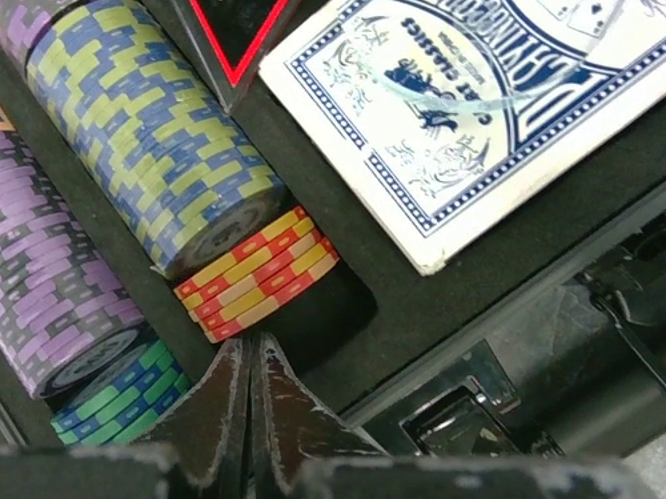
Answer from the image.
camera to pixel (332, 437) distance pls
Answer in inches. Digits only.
3.2

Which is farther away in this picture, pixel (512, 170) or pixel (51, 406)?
pixel (51, 406)

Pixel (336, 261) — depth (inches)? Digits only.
5.7

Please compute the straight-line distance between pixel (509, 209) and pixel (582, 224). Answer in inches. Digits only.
0.7

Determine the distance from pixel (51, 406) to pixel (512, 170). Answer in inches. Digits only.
5.4

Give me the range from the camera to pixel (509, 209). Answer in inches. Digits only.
5.3

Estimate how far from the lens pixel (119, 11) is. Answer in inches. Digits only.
5.6

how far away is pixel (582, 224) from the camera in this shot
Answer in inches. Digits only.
5.4

